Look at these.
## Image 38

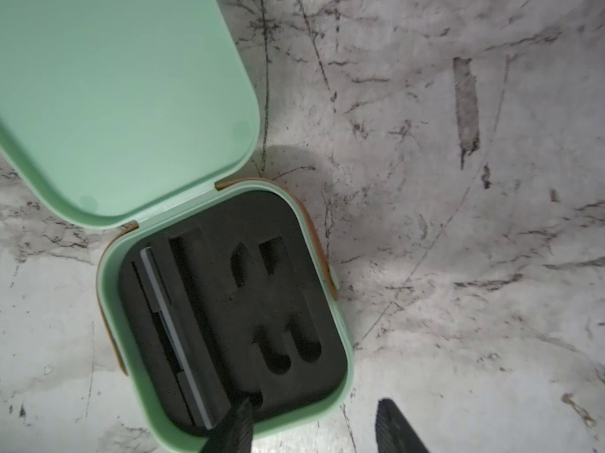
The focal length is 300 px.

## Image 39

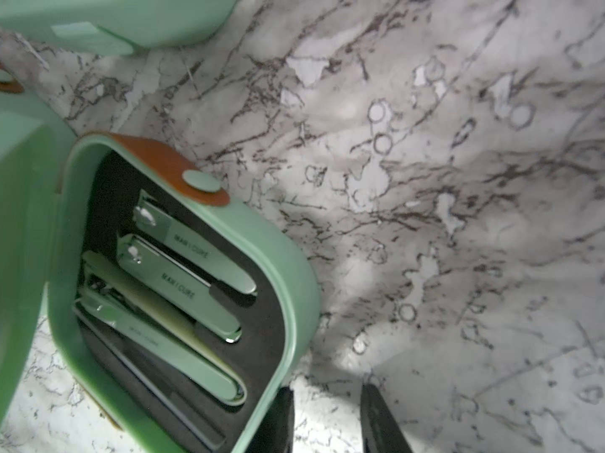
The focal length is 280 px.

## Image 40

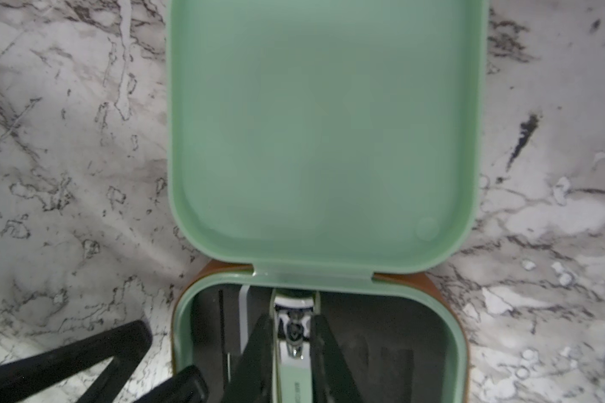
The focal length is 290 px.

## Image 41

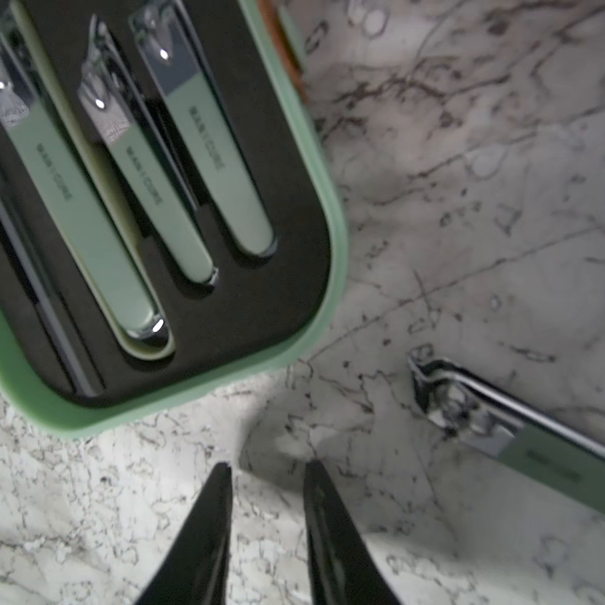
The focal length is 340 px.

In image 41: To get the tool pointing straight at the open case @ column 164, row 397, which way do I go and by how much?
Left: 3 cm, up: 2 cm

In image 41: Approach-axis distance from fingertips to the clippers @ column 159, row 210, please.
Around 2 cm

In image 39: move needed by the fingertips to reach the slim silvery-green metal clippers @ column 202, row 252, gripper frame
Left: 4 cm, up: 4 cm, forward: 2 cm

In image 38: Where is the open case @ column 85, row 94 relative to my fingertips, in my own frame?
Left: 9 cm, up: 9 cm, forward: 6 cm

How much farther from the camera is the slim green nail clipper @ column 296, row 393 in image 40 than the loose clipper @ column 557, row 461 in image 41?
4 cm

